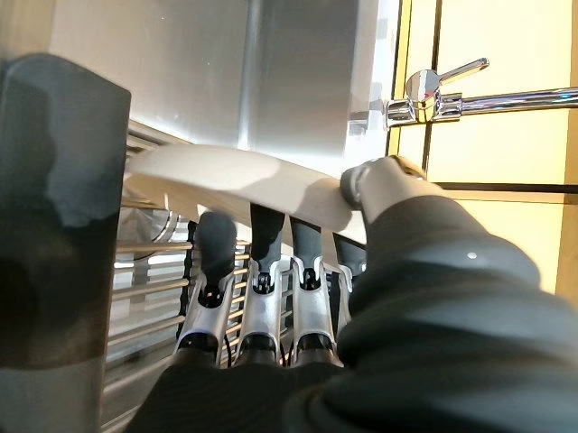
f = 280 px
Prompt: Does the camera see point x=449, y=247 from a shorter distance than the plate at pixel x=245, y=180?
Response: Yes.

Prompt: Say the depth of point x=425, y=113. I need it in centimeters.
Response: 36.9 centimeters.

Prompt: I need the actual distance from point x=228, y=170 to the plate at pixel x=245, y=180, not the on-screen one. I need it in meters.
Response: 0.006 meters.

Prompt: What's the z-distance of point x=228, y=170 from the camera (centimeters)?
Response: 8.6 centimeters.

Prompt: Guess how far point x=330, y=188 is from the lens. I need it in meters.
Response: 0.086 meters.

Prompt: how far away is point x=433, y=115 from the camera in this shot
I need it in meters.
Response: 0.371 meters.

